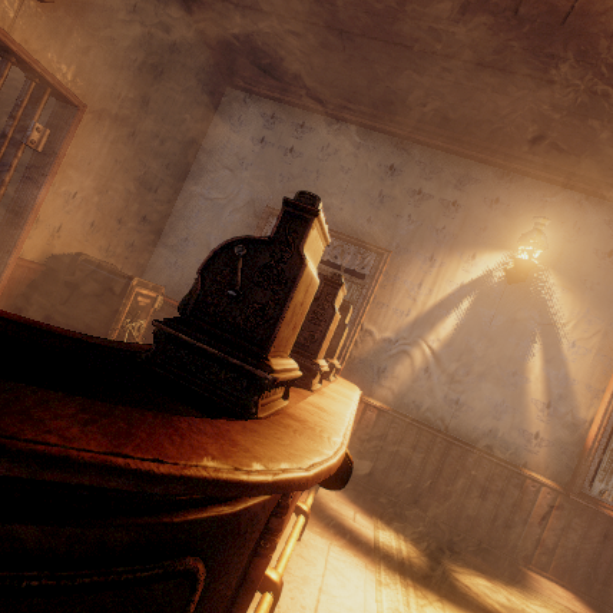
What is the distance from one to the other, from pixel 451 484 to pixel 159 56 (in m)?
5.20

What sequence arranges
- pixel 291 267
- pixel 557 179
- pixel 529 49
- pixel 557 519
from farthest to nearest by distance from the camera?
1. pixel 557 179
2. pixel 557 519
3. pixel 529 49
4. pixel 291 267

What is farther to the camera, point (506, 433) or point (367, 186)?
point (367, 186)

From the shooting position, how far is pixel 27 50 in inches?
119

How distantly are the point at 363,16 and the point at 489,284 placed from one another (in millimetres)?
2921

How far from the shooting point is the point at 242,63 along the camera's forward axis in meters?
5.48

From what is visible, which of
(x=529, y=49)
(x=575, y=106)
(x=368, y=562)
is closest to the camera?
(x=368, y=562)

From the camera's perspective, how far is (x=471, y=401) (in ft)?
16.4

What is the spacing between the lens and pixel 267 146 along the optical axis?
5.61 metres

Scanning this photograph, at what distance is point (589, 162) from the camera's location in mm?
4870

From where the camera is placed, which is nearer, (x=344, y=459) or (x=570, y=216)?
(x=344, y=459)

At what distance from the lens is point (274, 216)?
5.45 meters

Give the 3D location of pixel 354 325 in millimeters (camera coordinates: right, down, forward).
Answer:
(505, 208, 5143)

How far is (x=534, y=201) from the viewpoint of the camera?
515cm

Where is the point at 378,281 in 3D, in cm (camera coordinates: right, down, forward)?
(78, -28, 517)

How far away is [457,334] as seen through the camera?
5086 millimetres

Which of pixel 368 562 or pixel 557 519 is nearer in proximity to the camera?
pixel 368 562

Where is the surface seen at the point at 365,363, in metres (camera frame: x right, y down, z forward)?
(0.63, 0.62, 5.17)

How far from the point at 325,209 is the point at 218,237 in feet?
4.42

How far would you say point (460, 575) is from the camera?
3.66 meters

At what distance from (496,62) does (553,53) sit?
1.44ft

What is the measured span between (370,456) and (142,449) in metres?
4.67

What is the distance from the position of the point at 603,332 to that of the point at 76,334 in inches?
204
